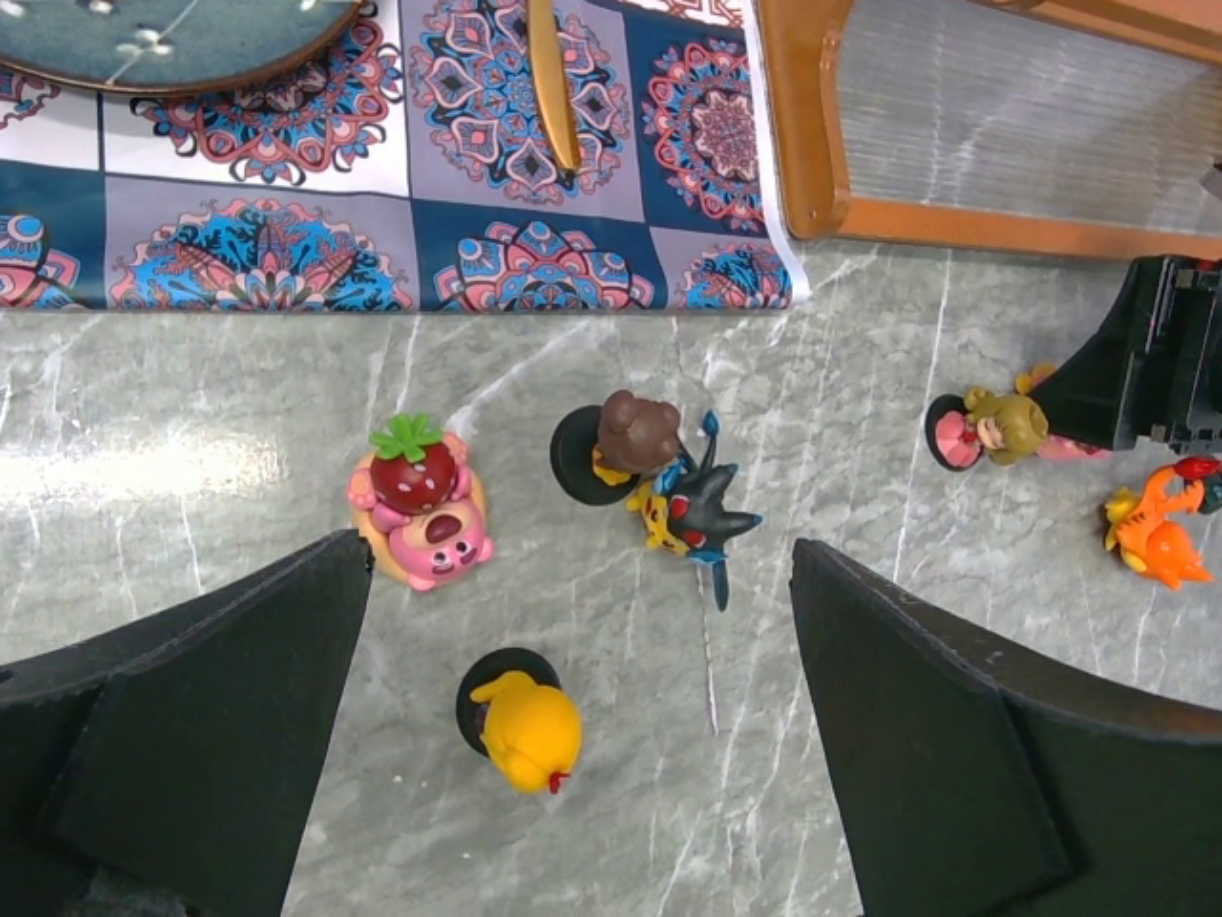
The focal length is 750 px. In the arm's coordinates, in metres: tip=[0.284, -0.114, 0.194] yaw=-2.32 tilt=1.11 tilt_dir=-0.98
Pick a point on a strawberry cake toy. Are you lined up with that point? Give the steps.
Strawberry cake toy: at (417, 501)
Spot straight below the gripper: (431, 570)
Error right in the image: about -0.010 m
Error up in the image: about 0.024 m
Image right, in the arm's axes = (cos(yaw), sin(yaw)) = (cos(-2.32), sin(-2.32)) = (-0.681, -0.732)
Image up, in the arm's axes = (-sin(yaw), cos(yaw)) = (0.732, -0.681)
Move = error right * image right + error up * image up = -0.010 * (-0.681, -0.732) + 0.024 * (0.732, -0.681) = (0.024, -0.009) m
New position = tip + move = (0.284, -0.114) + (0.024, -0.009) = (0.308, -0.123) m
Distance to move = sqrt(0.024^2 + (-0.009)^2) = 0.026 m
Lined up (within 0.02 m)? 0.026 >= 0.02, so no
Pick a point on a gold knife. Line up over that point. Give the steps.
Gold knife: at (554, 100)
Spot straight below the gripper: (431, 570)
Error right in the image: about 0.050 m
Error up in the image: about 0.227 m
Image right, in the arm's axes = (cos(yaw), sin(yaw)) = (cos(-2.32), sin(-2.32)) = (-0.681, -0.732)
Image up, in the arm's axes = (-sin(yaw), cos(yaw)) = (0.732, -0.681)
Move = error right * image right + error up * image up = 0.050 * (-0.681, -0.732) + 0.227 * (0.732, -0.681) = (0.132, -0.191) m
New position = tip + move = (0.284, -0.114) + (0.132, -0.191) = (0.416, -0.305) m
Distance to move = sqrt(0.132^2 + (-0.191)^2) = 0.232 m
Lined up before moving (within 0.02 m)? 0.232 >= 0.02, so no
